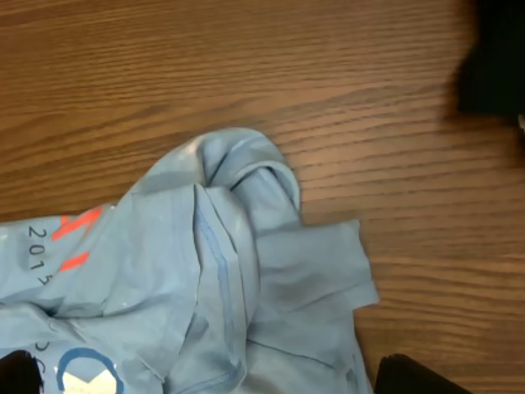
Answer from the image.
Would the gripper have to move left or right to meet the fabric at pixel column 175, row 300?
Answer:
Left
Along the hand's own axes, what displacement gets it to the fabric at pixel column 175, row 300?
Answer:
Left: 24 mm / down: 101 mm / forward: 175 mm
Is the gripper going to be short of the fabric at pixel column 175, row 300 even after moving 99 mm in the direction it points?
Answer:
Yes
